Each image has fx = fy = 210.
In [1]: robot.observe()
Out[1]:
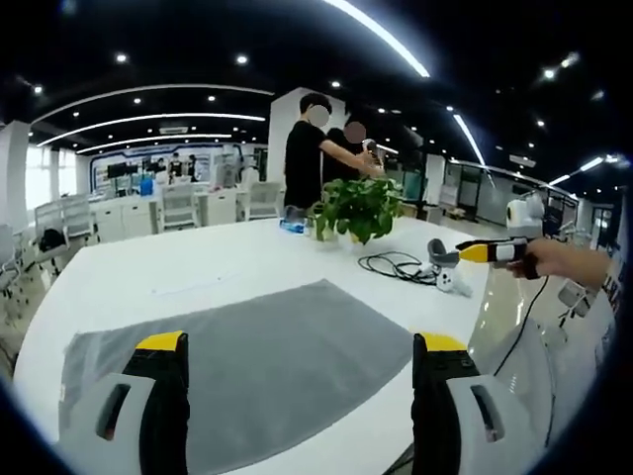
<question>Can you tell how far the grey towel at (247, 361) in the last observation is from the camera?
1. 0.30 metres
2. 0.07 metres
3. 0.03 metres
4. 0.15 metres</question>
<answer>1.</answer>
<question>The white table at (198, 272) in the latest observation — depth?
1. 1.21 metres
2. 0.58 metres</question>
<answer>2.</answer>
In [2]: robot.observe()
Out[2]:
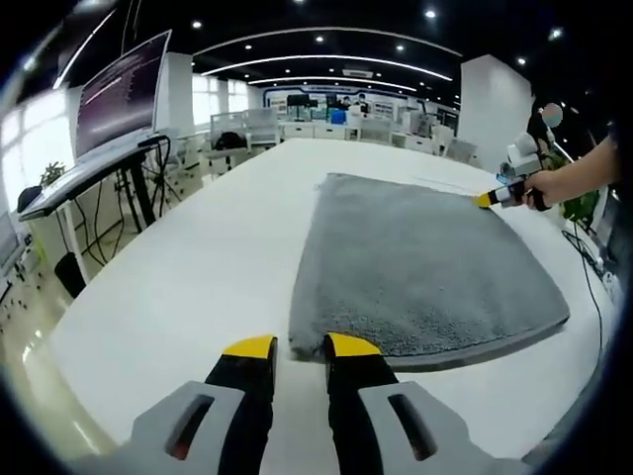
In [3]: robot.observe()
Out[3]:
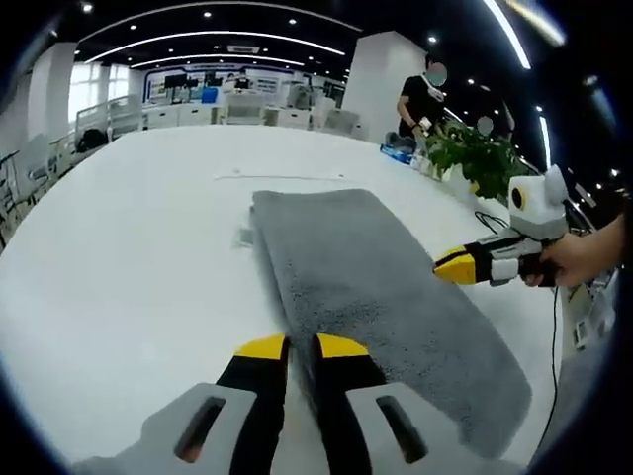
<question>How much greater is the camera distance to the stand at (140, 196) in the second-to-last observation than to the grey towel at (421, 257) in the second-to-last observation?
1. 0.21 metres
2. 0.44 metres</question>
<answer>1.</answer>
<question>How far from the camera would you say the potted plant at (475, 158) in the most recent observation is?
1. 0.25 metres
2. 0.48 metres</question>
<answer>2.</answer>
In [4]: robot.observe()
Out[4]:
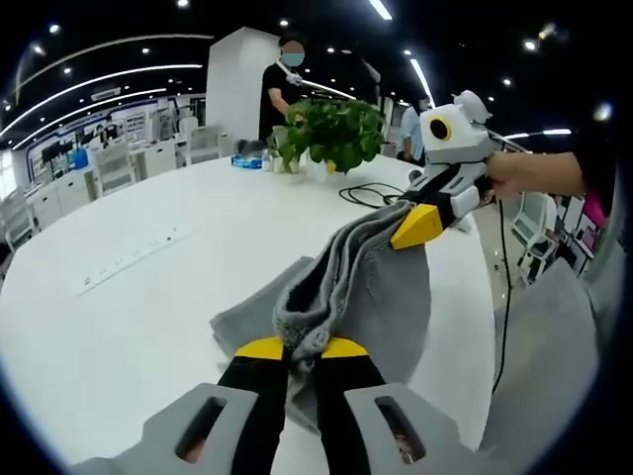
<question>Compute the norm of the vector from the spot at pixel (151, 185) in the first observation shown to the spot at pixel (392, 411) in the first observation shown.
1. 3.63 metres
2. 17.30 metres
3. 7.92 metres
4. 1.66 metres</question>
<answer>1.</answer>
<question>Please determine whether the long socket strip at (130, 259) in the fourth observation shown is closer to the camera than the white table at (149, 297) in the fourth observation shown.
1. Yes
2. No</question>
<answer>2.</answer>
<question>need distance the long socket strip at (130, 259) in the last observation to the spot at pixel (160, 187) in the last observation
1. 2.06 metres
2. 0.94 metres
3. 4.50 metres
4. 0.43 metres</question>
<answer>4.</answer>
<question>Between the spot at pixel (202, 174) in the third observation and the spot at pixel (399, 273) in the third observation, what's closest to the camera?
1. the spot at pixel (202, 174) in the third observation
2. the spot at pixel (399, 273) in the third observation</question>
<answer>2.</answer>
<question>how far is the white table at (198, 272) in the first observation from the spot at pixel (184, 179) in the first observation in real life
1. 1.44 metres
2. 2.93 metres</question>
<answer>2.</answer>
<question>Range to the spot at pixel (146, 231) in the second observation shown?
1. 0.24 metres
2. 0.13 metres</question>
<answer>1.</answer>
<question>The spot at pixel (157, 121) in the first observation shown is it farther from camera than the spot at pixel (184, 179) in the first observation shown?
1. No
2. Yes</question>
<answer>2.</answer>
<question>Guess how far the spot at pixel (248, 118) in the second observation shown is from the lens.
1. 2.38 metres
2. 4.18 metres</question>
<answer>1.</answer>
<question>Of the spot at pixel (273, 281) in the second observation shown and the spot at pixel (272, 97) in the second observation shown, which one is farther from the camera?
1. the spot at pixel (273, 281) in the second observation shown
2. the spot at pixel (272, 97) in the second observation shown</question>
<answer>2.</answer>
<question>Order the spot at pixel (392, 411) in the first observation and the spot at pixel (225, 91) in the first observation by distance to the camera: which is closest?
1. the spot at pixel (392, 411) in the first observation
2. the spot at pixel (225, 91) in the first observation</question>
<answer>1.</answer>
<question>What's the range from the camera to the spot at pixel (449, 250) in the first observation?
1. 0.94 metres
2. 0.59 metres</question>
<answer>1.</answer>
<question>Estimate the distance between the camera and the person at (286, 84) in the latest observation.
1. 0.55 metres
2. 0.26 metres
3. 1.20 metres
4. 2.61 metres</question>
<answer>3.</answer>
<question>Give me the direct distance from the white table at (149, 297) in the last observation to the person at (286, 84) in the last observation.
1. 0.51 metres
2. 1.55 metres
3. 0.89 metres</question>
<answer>2.</answer>
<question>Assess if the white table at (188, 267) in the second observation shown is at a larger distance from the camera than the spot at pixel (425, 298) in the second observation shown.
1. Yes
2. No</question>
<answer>1.</answer>
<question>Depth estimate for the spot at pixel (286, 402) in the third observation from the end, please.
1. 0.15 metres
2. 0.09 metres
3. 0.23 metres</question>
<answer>2.</answer>
